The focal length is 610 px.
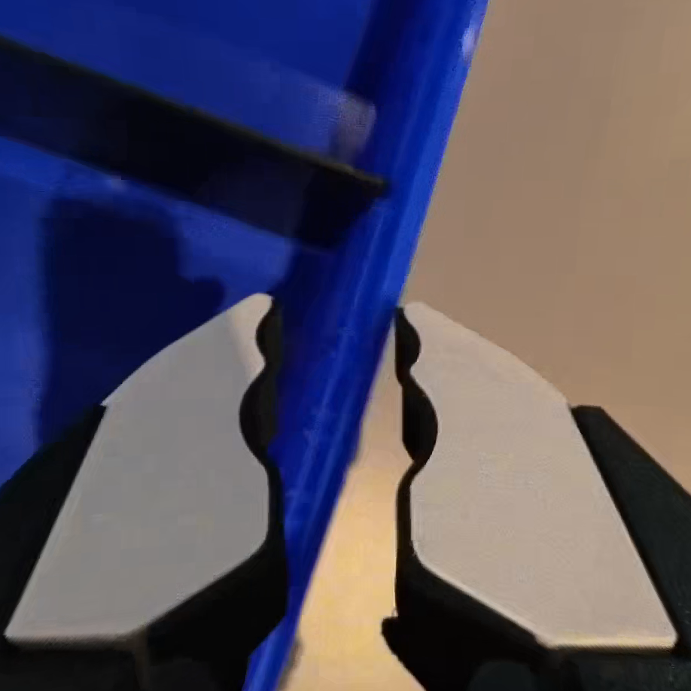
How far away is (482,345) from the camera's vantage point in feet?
0.356

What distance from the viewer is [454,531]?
0.240 ft

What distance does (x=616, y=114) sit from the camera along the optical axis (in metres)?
0.281

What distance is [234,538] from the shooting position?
7.2 centimetres

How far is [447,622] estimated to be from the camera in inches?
2.70

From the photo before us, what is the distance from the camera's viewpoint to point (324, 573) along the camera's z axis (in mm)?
236

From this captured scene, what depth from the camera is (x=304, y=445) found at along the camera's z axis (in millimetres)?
159

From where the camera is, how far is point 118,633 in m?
0.062

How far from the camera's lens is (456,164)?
0.873ft

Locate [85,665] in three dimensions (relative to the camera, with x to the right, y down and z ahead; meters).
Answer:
(-0.026, 0.032, 0.059)
